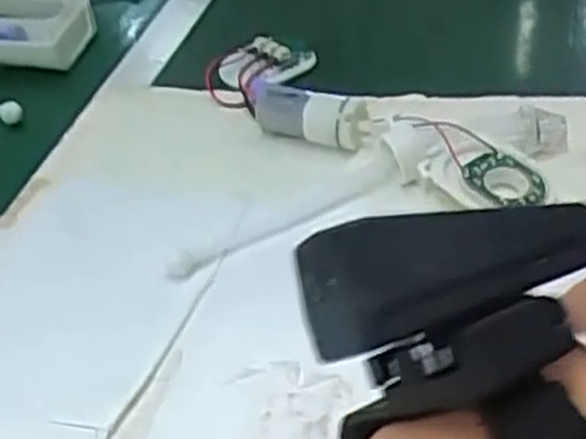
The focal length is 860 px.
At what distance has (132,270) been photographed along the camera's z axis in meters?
0.401

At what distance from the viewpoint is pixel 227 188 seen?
0.463m

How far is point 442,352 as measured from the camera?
17.5 centimetres

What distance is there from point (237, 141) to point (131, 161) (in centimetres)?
6.0

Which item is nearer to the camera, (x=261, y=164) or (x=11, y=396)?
(x=11, y=396)

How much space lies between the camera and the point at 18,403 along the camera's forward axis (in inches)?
13.91

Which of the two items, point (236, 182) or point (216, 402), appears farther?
point (236, 182)

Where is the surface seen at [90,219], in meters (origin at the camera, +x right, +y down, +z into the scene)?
(-0.102, 0.000, 0.441)

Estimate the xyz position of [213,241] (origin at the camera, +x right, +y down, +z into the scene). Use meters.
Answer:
(-0.038, 0.011, 0.418)

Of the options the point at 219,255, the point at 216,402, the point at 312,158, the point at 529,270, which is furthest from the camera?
the point at 312,158

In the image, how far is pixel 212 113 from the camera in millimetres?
510

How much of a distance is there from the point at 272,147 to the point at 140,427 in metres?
0.188

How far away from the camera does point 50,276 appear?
41.0 cm

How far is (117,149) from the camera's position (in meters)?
0.491

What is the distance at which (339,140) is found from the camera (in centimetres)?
45.7

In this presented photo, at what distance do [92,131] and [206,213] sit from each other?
0.342 ft

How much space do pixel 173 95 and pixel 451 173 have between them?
19.0cm

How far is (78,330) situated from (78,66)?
0.983 ft

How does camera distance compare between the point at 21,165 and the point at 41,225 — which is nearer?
the point at 41,225

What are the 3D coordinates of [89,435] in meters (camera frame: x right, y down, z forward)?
(-0.078, 0.083, 0.335)

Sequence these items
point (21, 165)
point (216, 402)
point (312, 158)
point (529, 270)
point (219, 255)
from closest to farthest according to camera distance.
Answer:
point (529, 270) → point (216, 402) → point (219, 255) → point (312, 158) → point (21, 165)

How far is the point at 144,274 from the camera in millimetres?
397

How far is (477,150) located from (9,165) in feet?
1.046
